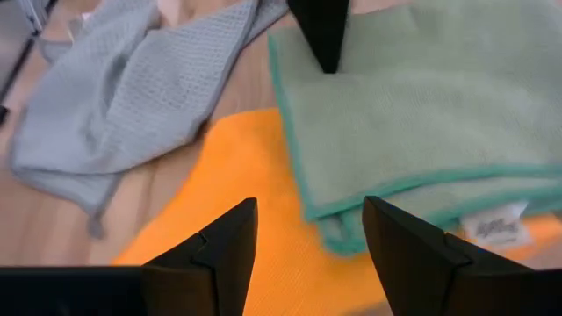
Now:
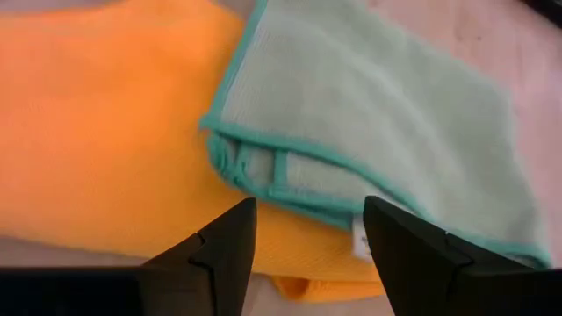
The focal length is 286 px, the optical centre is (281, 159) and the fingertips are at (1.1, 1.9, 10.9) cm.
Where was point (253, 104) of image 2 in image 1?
[326, 176]
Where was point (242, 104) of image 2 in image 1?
[320, 182]
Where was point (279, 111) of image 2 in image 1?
[347, 169]
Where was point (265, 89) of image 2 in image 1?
[327, 159]
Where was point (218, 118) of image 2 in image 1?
[313, 206]
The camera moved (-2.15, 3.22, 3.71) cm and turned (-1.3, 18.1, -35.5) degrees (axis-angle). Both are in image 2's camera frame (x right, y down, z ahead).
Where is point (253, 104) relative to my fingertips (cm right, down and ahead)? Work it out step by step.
Same point in image 1: (326, 176)
Lens distortion: small
Without the rotation = (326, 176) rotated by (1.3, -18.1, 35.5) degrees = (224, 166)
Disparity in y = 166 - 104 = 62 px
Pixels from centre = 166 - 159 = 7 px
Depth = (focal length · move down - pixels from centre · move ahead) / disparity = (286 · 3.22 - 7 · 3.71) / 62 = (920.92 - 25.97) / 62 = 894.95 / 62 = 14.4 cm
Right of the camera = (x - centre x) · depth / focal length = (253 - 281) · 14.4 / 286 = -1.4 cm
Down from the camera = (y - centre y) · depth / focal length = (104 - 159) · 14.4 / 286 = -2.8 cm
From the fingertips = (right, down, depth) - fingertips = (-1.4, -2.8, 14.4) - (1.1, 1.9, 10.9) = (-2.5, -4.7, 3.5) cm
Would the fingertips close on that exact spot? no
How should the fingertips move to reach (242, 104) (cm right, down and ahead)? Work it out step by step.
Same point in image 1: (320, 182)
Lens distortion: small
Without the rotation = (320, 182) rotated by (1.3, -18.1, 35.5) degrees = (216, 167)
Disparity in y = 167 - 104 = 63 px
Pixels from centre = 167 - 159 = 8 px
Depth = (focal length · move down - pixels from centre · move ahead) / disparity = (286 · 3.22 - 8 · 3.71) / 63 = (920.92 - 29.68) / 63 = 891.24 / 63 = 14.1 cm
Right of the camera = (x - centre x) · depth / focal length = (242 - 281) · 14.1 / 286 = -1.9 cm
Down from the camera = (y - centre y) · depth / focal length = (104 - 159) · 14.1 / 286 = -2.7 cm
From the fingertips = (right, down, depth) - fingertips = (-1.9, -2.7, 14.1) - (1.1, 1.9, 10.9) = (-3.0, -4.6, 3.2) cm
Would the fingertips close on that exact spot? no
